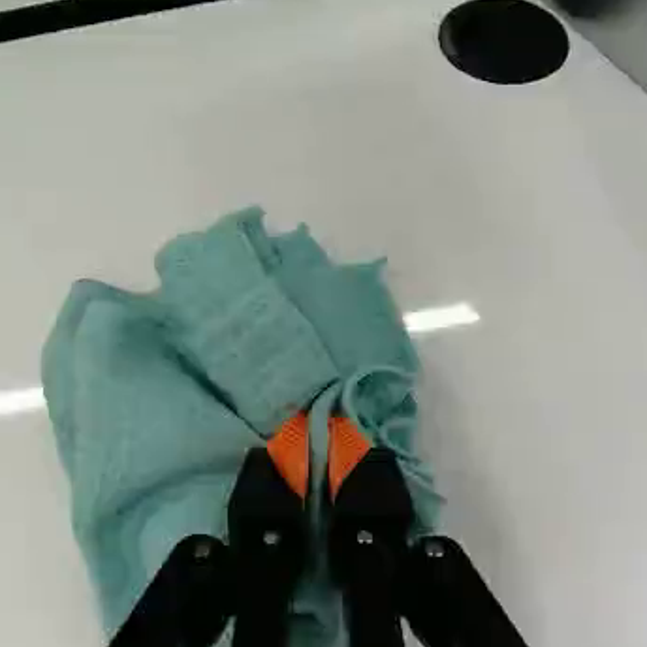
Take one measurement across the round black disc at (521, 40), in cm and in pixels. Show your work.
Physical size ≈ 9.0 cm
Opposite edges: (439, 40), (567, 40)
Size in the image = 567 - 439 = 128 px
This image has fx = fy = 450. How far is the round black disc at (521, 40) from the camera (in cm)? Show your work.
Distance = focal length × physical size / size in the image = 450 × 9.0 / 128 = 31.6 cm
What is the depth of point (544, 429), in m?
0.216
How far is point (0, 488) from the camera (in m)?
0.212
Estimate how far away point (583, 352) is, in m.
0.230
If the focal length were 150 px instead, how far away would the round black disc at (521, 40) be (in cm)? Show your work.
Distance = focal length × physical size / size in the image = 150 × 9.0 / 128 = 10.5 cm
